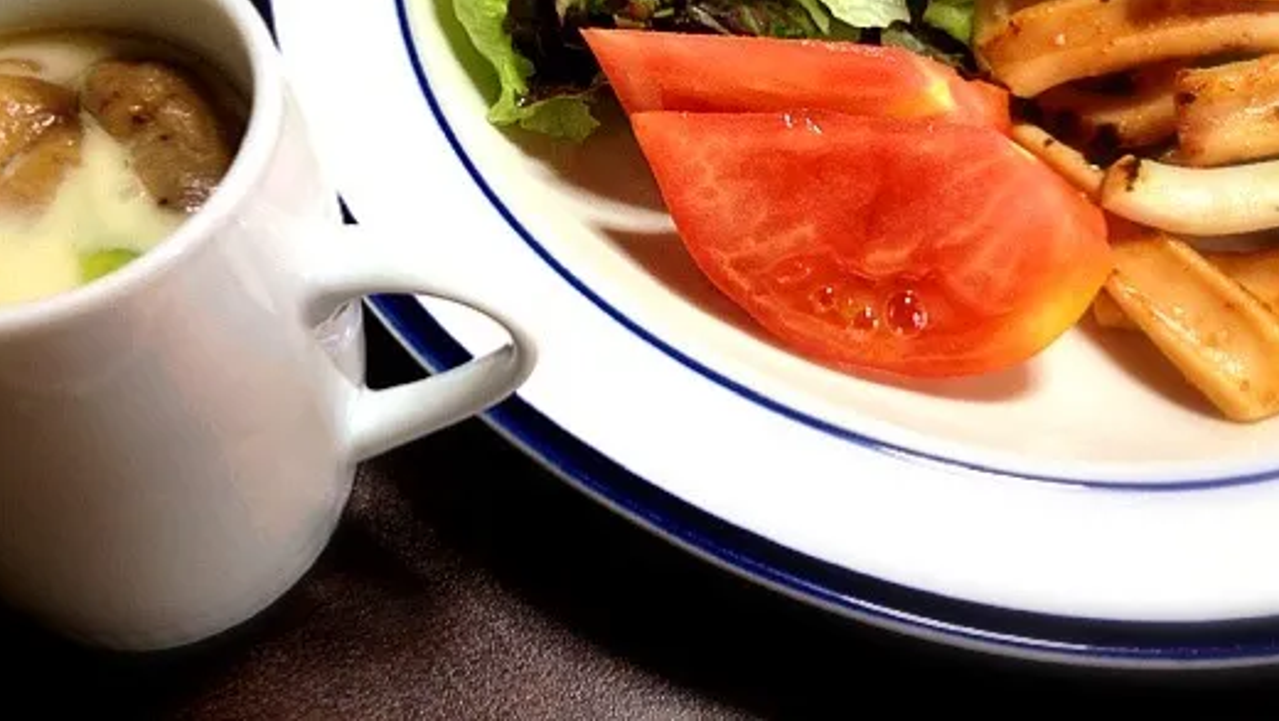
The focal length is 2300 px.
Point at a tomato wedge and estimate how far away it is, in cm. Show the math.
Pixel: (879, 237)
Edges: (657, 178), (1095, 291)
Span in the image = sqrt((1095 - 657)**2 + (291 - 178)**2) = 452 px
True span ~ 6.3 cm
Distance from the camera = focal length * true span / span in the image = 2300 * 6.3 / 452 = 32.1 cm
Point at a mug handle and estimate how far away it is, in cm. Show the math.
Pixel: (426, 394)
Edges: (323, 237), (471, 417)
Span in the image = sqrt((471 - 323)**2 + (417 - 237)**2) = 233 px
True span ~ 2.7 cm
Distance from the camera = focal length * true span / span in the image = 2300 * 2.7 / 233 = 26.7 cm
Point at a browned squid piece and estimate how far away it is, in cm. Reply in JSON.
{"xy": [1142, 35], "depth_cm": 34.3}
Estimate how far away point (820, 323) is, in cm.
31.8
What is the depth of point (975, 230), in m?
0.317
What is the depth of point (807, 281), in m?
0.320
